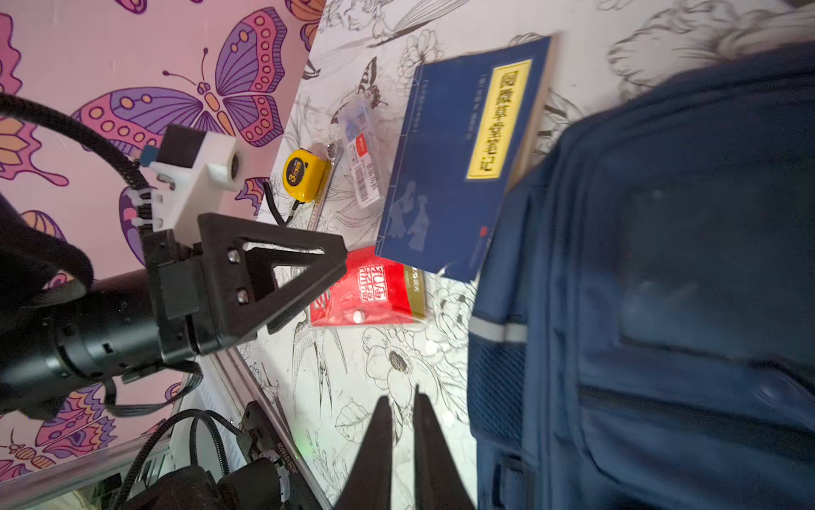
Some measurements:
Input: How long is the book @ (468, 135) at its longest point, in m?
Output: I'd put the book @ (468, 135) at 0.186 m.
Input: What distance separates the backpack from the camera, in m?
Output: Maybe 0.143 m.
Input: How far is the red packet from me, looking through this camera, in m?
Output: Roughly 0.301 m from the viewpoint.
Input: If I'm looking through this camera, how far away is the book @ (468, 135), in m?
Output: 0.249 m or so.
